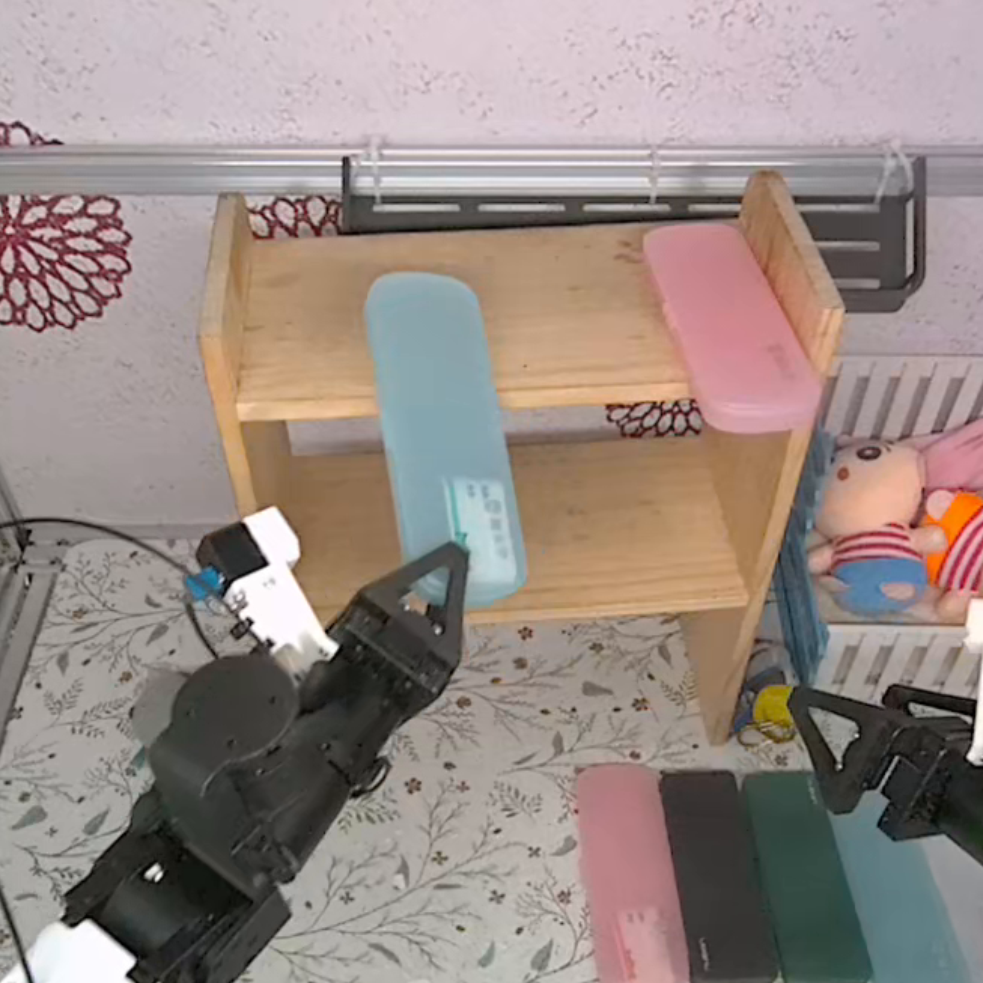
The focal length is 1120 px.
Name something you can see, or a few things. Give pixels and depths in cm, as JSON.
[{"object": "dark grey pencil case", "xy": [729, 929], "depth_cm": 93.2}, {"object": "pink rabbit plush doll", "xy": [875, 494], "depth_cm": 107.0}]
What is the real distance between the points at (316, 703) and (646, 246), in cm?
44.3
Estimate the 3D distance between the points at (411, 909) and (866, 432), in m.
0.674
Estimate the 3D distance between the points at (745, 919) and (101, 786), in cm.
59.1
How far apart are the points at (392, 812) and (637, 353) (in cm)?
48.3
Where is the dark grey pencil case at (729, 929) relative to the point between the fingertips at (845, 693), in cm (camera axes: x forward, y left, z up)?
22.5, 2.5, -20.8
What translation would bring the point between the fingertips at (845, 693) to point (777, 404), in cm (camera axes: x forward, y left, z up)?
-0.7, 4.5, 18.1
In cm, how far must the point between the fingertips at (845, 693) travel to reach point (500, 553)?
23.7
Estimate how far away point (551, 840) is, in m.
0.998
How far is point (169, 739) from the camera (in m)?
0.492
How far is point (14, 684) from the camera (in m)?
1.130
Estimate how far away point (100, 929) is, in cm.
50.9
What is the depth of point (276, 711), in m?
0.497
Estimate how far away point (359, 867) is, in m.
0.987
